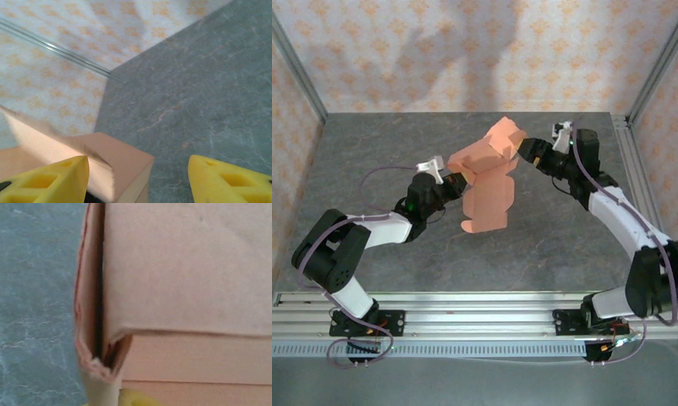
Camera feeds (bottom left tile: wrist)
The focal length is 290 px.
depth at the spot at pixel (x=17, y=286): 0.268 m.
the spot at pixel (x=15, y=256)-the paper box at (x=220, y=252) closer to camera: The paper box at (x=220, y=252).
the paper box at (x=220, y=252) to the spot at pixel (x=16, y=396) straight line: 0.214 m.
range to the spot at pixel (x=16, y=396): 0.219 m.
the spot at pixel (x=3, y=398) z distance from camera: 0.209 m.
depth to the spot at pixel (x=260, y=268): 0.055 m.
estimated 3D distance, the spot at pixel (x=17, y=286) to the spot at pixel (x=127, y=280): 0.246 m.
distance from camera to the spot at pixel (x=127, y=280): 0.050 m.
